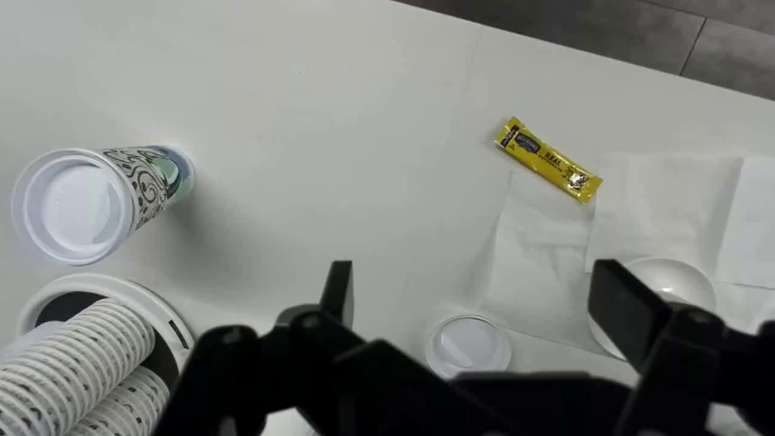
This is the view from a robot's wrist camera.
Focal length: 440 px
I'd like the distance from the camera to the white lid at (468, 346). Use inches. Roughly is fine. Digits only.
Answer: 20
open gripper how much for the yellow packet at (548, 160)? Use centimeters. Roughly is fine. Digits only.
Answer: 3
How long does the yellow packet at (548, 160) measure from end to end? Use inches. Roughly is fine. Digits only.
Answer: 4
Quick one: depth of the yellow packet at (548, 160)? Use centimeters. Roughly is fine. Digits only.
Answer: 41
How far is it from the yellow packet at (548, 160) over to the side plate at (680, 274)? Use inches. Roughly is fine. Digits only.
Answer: 7
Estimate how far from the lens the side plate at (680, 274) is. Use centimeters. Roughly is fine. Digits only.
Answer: 43
